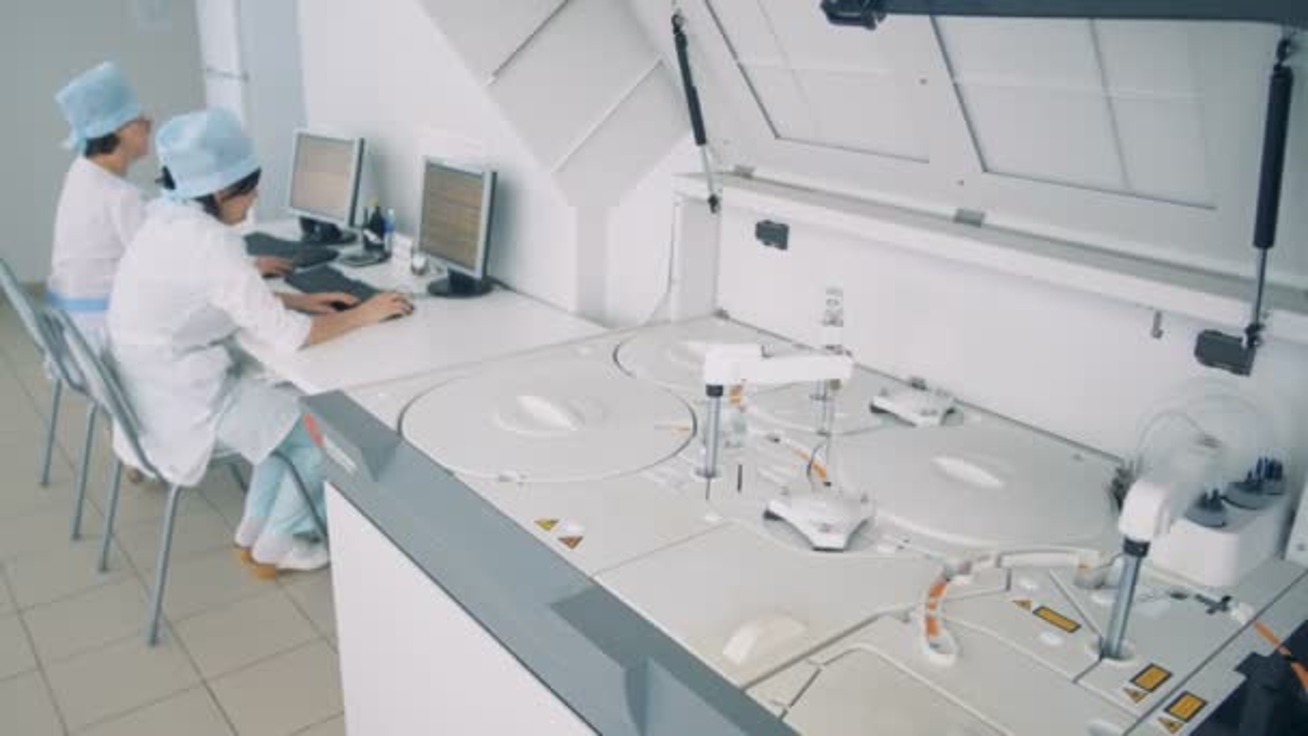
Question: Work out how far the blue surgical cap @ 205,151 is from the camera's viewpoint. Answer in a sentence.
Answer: From the lens, the blue surgical cap @ 205,151 is about 9.8 ft away.

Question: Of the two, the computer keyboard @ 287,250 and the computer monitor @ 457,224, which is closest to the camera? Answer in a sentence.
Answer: In the comparison between the computer keyboard @ 287,250 and the computer monitor @ 457,224, the closer to the camera is the computer monitor.

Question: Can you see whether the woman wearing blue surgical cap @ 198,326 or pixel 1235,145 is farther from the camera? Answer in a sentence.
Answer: Measured from the camera, the farther of the woman wearing blue surgical cap @ 198,326 and pixel 1235,145 is the woman wearing blue surgical cap @ 198,326.

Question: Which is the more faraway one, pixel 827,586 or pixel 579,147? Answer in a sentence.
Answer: Comparing how far pixel 827,586 and pixel 579,147 are from the camera, the farther is pixel 579,147.

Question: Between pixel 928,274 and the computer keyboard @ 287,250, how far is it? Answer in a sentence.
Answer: The distance separating the computer keyboard @ 287,250 and pixel 928,274 is roughly 7.9 ft.

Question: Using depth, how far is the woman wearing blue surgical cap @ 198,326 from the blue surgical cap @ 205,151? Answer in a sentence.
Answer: The distance from the woman wearing blue surgical cap @ 198,326 to the blue surgical cap @ 205,151 is 1.5 ft.

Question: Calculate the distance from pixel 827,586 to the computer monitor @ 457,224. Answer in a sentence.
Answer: Taking depth into account, pixel 827,586 and the computer monitor @ 457,224 are 6.4 ft apart.

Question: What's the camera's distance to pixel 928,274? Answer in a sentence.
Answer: Seen from the camera, pixel 928,274 lies at a depth of 8.0 ft.

